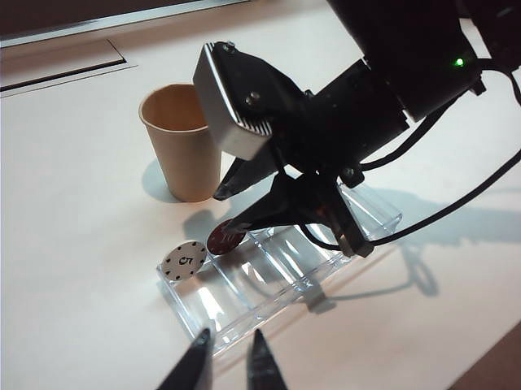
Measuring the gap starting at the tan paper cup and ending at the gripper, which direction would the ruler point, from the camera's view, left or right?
right
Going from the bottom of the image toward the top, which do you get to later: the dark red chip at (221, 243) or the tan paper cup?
the tan paper cup
